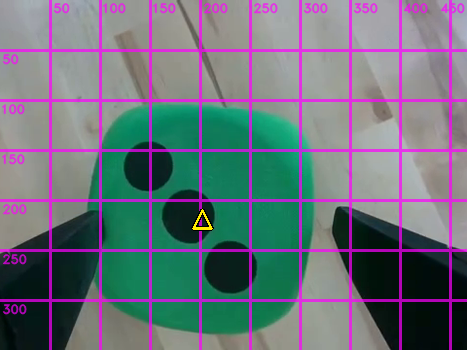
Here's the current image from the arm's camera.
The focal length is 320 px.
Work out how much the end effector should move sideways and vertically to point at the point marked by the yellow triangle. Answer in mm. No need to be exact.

Left: 8 millimeters and up: 5 millimeters.

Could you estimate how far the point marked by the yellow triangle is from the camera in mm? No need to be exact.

Roughly 105 millimeters.

